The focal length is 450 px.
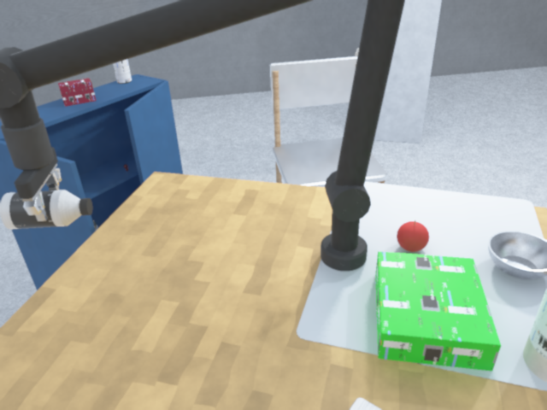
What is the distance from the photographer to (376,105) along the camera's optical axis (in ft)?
2.34

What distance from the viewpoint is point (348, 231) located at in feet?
2.74

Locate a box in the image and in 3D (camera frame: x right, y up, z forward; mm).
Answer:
[433,312], at (244, -164, 693)

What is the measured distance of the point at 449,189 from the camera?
267.8 cm

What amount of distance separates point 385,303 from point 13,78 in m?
0.64

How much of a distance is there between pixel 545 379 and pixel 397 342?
0.21m

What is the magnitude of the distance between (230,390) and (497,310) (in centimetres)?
46.2

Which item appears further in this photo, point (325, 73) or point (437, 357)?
point (325, 73)

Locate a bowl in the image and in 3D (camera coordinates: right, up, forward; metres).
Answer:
[519,254], at (0.475, -0.095, 0.879)

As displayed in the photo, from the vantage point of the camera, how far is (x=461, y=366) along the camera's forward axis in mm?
670

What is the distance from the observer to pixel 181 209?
1077 millimetres

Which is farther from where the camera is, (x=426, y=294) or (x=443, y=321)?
(x=426, y=294)

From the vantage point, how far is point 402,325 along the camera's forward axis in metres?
0.67

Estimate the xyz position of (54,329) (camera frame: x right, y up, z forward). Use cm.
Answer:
(-37.1, -21.0, 76.9)

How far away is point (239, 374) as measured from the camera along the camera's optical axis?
679mm

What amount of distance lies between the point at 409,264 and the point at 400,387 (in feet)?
0.71

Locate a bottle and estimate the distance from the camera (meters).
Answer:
(54,207), 0.759 meters

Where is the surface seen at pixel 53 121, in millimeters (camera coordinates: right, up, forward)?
(-671, 254, 1387)

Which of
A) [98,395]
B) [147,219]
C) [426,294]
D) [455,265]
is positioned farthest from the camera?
[147,219]

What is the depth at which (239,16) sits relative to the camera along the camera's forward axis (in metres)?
0.63
